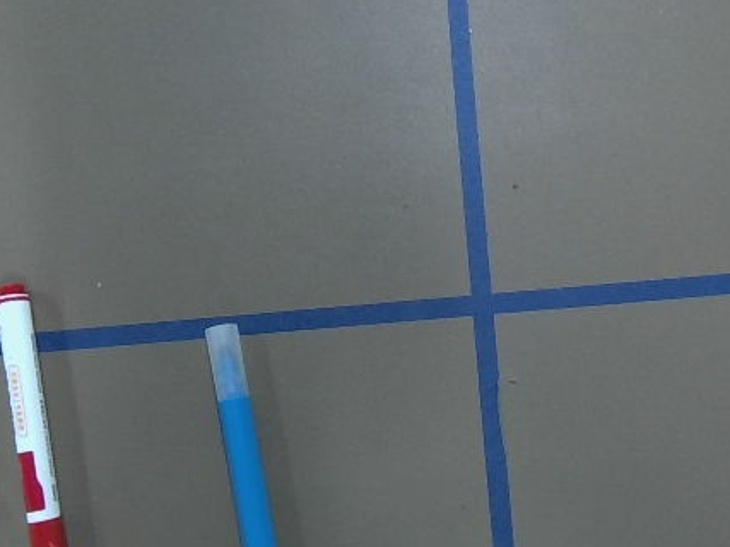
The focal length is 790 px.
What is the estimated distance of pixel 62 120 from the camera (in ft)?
1.320

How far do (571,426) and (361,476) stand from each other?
4.06 inches

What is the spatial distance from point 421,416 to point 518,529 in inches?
2.75

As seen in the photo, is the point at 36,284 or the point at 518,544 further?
the point at 36,284

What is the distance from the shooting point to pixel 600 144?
393 mm

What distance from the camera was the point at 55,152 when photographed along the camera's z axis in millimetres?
400

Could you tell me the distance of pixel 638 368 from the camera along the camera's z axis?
37.7 cm

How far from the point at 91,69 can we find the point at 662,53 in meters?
0.287

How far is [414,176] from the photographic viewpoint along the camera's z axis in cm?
39.3

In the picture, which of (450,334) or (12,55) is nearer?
(450,334)

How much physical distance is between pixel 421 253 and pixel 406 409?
0.250ft

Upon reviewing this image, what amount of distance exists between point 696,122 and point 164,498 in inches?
12.50

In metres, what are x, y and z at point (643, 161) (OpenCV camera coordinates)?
(0.137, -0.055, 0.391)

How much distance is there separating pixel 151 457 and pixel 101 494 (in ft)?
0.098

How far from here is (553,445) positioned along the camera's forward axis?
0.372m

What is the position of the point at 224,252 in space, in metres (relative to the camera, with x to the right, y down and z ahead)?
(-0.069, -0.010, 0.390)

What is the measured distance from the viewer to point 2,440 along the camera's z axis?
381 mm

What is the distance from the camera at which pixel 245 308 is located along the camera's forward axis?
0.386 m

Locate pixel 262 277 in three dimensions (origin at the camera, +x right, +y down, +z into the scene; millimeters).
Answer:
(-50, 2, 388)

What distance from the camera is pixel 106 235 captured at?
39.3 cm
